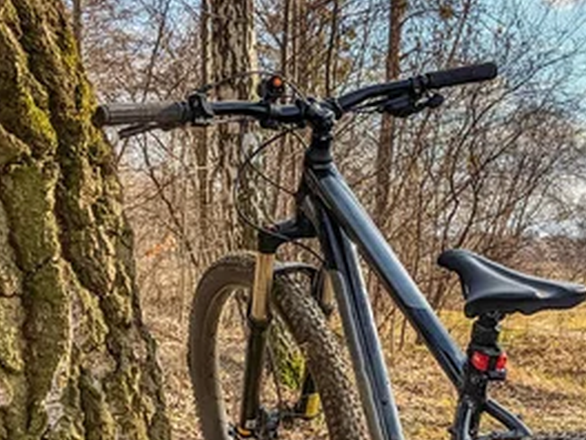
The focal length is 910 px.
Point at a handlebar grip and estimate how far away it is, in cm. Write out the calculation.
Location: (143, 114)
Opposite edges: (94, 114), (189, 114)
Apparent size = 189 − 94 = 95 px
Actual size ≈ 14.9 cm
Depth = focal length × actual size ÷ apparent size = 910 × 14.9 ÷ 95 = 142.7 cm
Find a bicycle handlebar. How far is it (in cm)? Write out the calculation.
Location: (280, 110)
Opposite edges: (94, 123), (493, 74)
Apparent size = √((493 − 94)² + (123 − 74)²) = 402 px
Actual size ≈ 64.7 cm
Depth = focal length × actual size ÷ apparent size = 910 × 64.7 ÷ 402 = 146.5 cm
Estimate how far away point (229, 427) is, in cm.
200.7
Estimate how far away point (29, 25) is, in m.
1.056
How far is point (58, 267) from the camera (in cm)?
106.5
